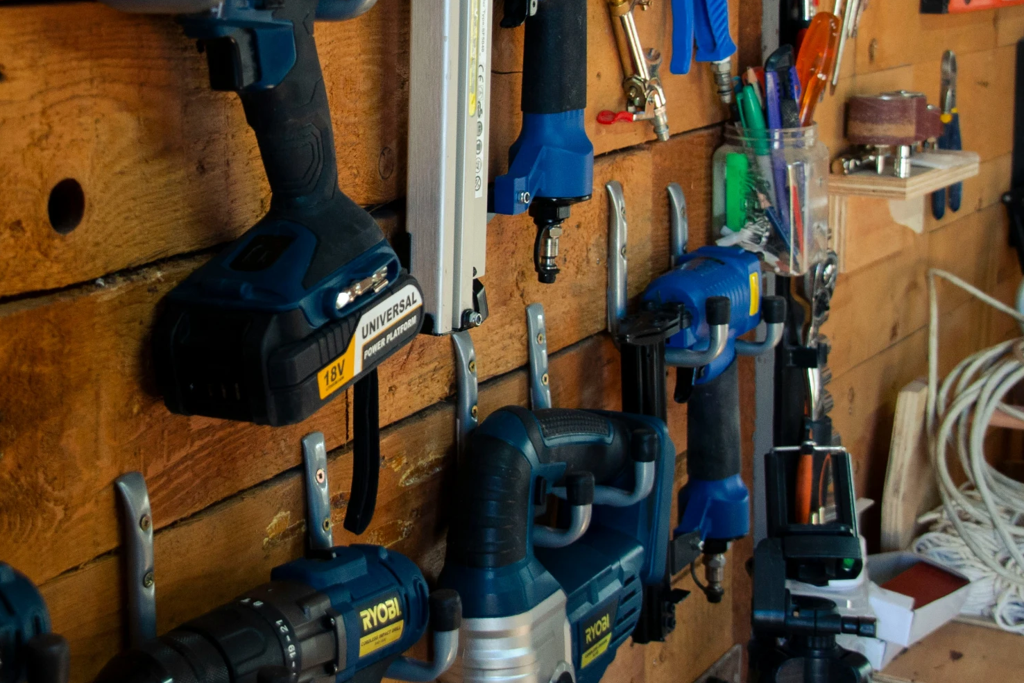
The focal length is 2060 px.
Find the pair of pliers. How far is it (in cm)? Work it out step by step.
Position in the image: (949, 134)
Opposite edges: (945, 212), (950, 50)
Span in the image = √((950 − 945)² + (212 − 50)²) = 162 px
True span ≈ 16.1 cm
Depth = focal length × true span / span in the image = 2060 × 16.1 / 162 = 204.7 cm
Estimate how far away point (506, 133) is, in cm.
136.5
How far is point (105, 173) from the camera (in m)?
1.09
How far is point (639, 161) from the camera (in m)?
1.52
